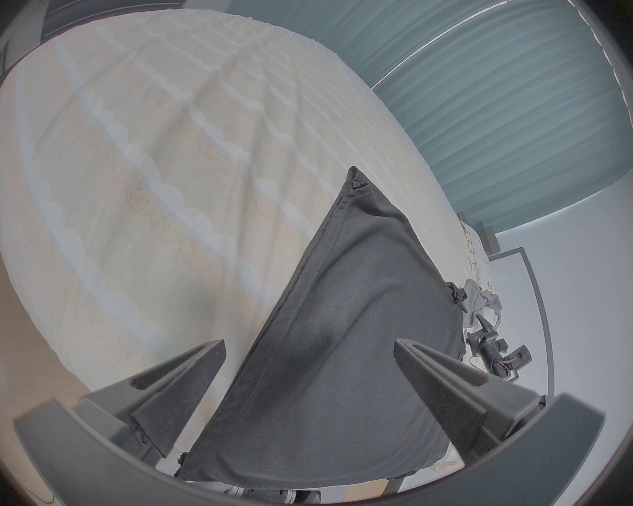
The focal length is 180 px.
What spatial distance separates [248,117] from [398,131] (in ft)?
2.89

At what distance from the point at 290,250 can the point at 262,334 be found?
0.244 ft

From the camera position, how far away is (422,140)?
3.960ft

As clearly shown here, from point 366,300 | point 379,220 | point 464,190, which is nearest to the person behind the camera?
point 366,300

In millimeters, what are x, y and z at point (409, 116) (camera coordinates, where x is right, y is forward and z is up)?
(719, 1127, 1041)

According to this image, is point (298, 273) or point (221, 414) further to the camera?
point (298, 273)

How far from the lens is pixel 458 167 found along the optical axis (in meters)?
1.21

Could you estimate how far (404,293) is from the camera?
26.4cm

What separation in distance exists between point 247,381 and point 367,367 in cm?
12.7

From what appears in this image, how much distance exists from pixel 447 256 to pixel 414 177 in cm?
29.4

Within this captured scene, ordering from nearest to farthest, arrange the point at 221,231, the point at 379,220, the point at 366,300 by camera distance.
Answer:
the point at 221,231 < the point at 366,300 < the point at 379,220

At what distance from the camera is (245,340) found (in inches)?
4.48

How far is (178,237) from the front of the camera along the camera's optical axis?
4.14 inches

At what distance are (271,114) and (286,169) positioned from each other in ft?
0.30

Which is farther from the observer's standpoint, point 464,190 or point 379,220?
point 464,190

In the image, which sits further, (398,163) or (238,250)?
(398,163)

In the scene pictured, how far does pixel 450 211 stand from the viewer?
103.3 centimetres

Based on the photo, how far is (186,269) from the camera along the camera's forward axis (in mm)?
103

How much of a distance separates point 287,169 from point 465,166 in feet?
5.60

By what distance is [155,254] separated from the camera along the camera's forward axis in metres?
0.09

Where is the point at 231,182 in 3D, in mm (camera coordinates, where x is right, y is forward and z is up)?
(-72, 140, 60)

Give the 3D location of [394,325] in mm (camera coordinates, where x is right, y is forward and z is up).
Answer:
(104, 225, -95)

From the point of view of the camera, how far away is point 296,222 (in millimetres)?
175
